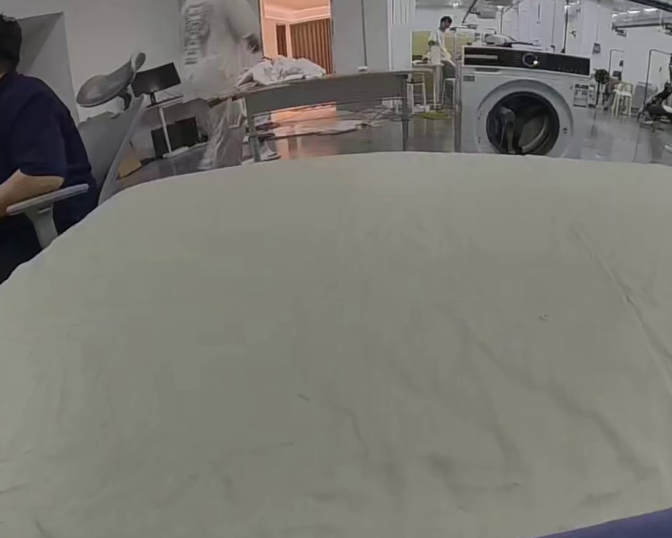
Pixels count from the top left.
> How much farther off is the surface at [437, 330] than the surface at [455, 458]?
11.0 cm
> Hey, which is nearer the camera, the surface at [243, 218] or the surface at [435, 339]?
The surface at [435, 339]
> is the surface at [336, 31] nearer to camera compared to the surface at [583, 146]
Nope
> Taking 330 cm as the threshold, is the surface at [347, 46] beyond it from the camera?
Yep
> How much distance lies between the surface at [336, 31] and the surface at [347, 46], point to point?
31.7 cm
